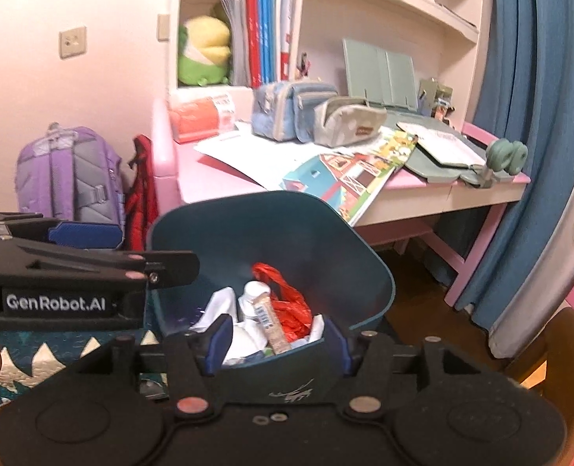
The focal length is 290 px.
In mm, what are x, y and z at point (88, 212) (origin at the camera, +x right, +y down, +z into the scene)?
(-528, -61, 651)

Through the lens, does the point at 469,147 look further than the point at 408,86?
No

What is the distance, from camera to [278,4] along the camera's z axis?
52.4 cm

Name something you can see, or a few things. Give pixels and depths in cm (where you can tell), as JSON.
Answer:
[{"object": "dark teal trash bin", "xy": [286, 228], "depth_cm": 40.7}, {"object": "purple backpack", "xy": [69, 174], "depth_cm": 60.6}, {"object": "red plastic bag", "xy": [290, 299], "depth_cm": 45.4}, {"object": "blue curtain", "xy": [548, 110]}]

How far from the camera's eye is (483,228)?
3.362 feet

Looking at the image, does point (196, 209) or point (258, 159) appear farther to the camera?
point (258, 159)

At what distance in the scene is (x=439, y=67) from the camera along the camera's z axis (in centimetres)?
101.2

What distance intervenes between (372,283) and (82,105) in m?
0.878

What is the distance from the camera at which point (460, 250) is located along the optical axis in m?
1.177

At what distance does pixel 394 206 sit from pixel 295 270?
0.232 m

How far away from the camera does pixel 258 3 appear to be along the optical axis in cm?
50.8

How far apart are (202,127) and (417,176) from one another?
1.409 ft

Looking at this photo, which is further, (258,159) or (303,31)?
(303,31)

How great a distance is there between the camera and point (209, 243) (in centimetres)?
38.0

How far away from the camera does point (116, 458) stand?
33 millimetres

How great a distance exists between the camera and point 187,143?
1.753ft

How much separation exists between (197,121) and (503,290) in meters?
1.255

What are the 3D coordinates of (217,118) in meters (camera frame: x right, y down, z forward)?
(-0.139, -0.235, 0.557)
